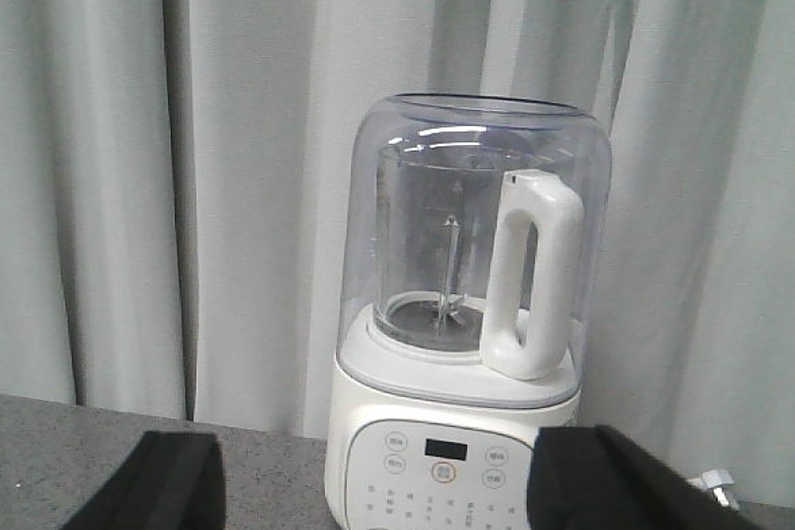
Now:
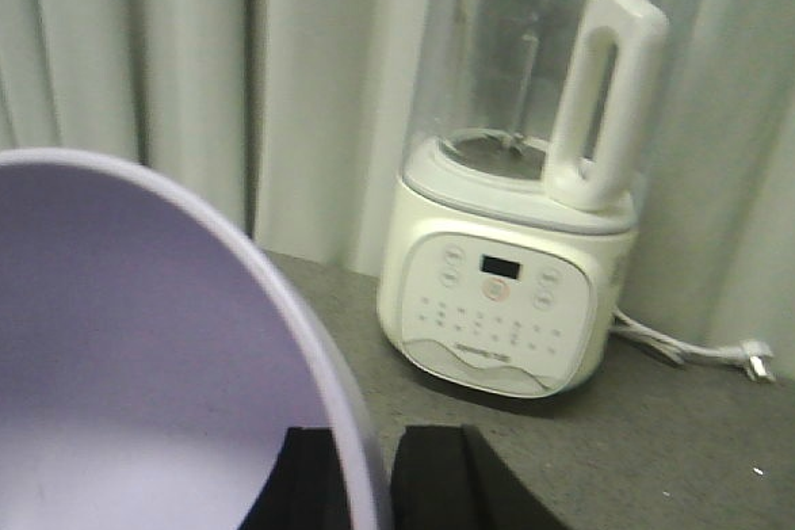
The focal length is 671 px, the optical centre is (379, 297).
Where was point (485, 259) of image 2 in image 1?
[429, 442]
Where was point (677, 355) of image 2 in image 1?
hidden
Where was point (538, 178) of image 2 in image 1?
[476, 347]
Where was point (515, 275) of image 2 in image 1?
[461, 456]
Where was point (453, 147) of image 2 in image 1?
[387, 321]
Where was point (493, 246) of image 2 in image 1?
[436, 429]
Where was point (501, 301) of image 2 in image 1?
[450, 483]
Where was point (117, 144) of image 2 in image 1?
[46, 329]
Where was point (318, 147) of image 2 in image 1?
[255, 313]
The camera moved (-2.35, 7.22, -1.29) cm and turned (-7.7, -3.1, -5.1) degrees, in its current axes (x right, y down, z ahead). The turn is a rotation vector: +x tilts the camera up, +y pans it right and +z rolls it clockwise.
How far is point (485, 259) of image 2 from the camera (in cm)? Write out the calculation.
In image 1: (429, 442)
Lens distortion: small
With the camera's turn undone = (429, 442) rotated by (7.7, 3.1, 5.1) degrees = (455, 356)
Parallax in y = 356 − 259 = 97 px
Pixels from centre = 356 − 297 = 59 px
Depth = (focal length × move down − pixels from centre × move ahead) / parallax = (671 × 7.22 − 59 × (-1.29)) / 97 = (4844.62 − (-76.11)) / 97 = 4920.73 / 97 = 50.7 cm
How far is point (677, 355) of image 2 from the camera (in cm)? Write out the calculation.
In image 1: hidden, so can't triangulate
Estimated depth ≈ 66.0 cm
